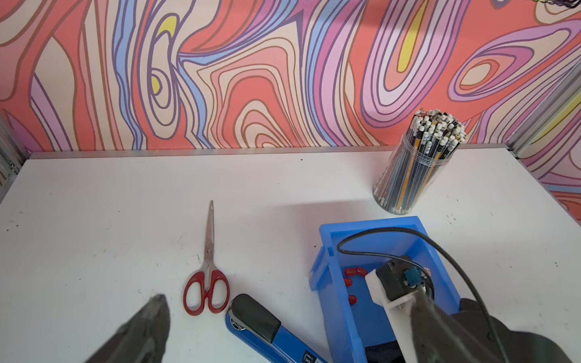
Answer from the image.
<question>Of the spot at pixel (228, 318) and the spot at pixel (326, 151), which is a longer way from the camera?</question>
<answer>The spot at pixel (326, 151), by depth.</answer>
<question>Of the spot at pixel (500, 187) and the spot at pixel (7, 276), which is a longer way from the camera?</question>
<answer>The spot at pixel (500, 187), by depth.</answer>
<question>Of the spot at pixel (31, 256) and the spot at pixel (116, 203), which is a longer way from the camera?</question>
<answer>The spot at pixel (116, 203), by depth.</answer>
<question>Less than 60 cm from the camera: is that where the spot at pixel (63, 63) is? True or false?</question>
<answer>True</answer>
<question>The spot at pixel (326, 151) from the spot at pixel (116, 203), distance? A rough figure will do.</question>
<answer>Straight line: 43 cm.</answer>
